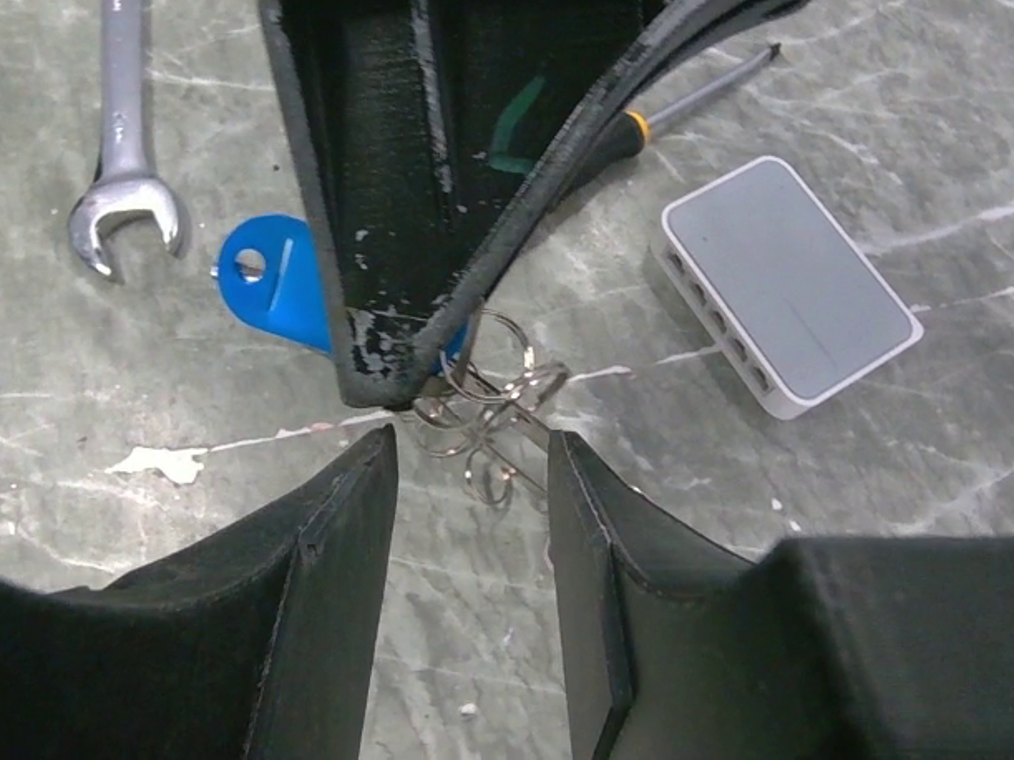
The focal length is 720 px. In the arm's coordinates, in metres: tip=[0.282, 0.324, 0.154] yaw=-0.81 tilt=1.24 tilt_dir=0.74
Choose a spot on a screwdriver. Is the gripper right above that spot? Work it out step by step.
Screwdriver: at (646, 130)
Spot straight below the gripper: (470, 539)
Gap right in the image ≈ 0.078 m
Gap up in the image ≈ 0.181 m
Image right, in the arm's axes = (cos(yaw), sin(yaw)) = (cos(-0.81), sin(-0.81)) = (0.689, -0.724)
Image up, in the arm's axes = (-sin(yaw), cos(yaw)) = (0.724, 0.689)
Move = gap right · image right + gap up · image up = 0.078 · (0.689, -0.724) + 0.181 · (0.724, 0.689) = (0.185, 0.068) m
New position = tip + move = (0.282, 0.324) + (0.185, 0.068) = (0.467, 0.392) m
Distance to move = √(0.185² + 0.068²) = 0.197 m
Lined up (within 0.02 m)? 0.197 ≥ 0.02, so no
